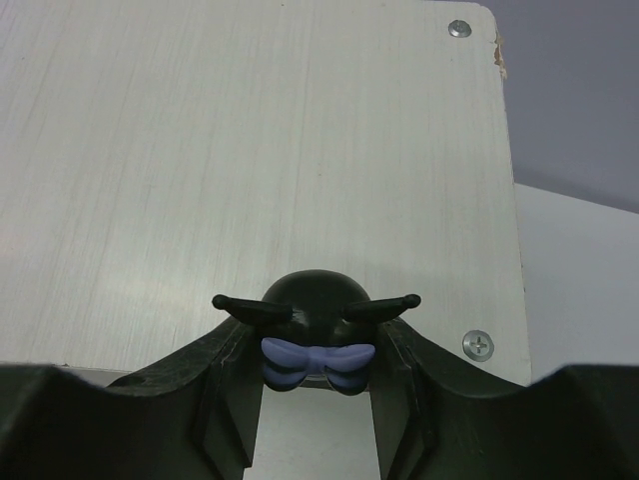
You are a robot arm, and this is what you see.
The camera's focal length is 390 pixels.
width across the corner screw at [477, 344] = 1 cm
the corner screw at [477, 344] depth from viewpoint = 15 cm
